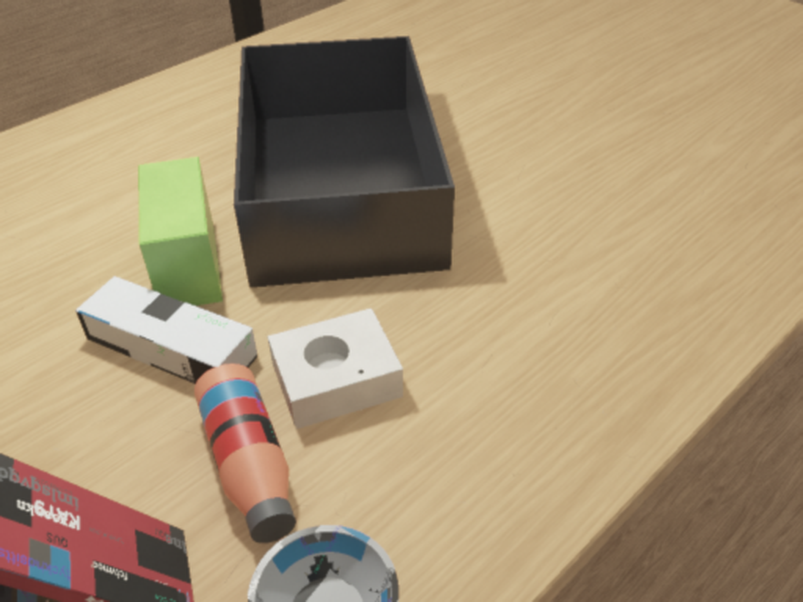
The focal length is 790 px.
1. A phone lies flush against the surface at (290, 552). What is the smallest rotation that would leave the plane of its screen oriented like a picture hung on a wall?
27 deg
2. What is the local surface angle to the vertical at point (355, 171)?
90 deg
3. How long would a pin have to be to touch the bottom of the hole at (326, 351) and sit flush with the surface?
2.0 cm
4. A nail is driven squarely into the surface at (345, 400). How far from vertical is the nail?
90 deg
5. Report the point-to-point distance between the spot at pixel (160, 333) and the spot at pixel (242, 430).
13.1 cm
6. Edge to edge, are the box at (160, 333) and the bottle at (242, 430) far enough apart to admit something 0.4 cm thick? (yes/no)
yes
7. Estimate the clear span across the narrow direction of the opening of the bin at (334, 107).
17.5 cm
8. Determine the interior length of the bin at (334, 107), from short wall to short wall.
28.1 cm
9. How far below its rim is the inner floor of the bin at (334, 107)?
8.8 cm
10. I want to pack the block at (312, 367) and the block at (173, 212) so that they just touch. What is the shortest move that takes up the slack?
8.9 cm
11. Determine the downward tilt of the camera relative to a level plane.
43 deg
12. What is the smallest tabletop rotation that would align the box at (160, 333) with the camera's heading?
63 deg
